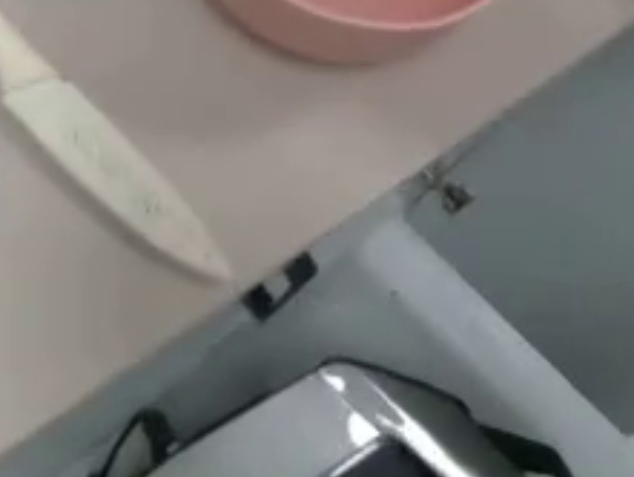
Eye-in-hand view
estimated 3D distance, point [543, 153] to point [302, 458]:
39.0 cm.
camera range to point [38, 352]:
34.1 cm.
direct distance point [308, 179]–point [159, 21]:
9.6 cm.
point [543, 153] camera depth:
92.4 cm.
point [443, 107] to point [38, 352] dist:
21.0 cm.
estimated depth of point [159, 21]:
40.5 cm.
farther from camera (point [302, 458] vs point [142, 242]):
Point [302, 458].
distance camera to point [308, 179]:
39.8 cm.
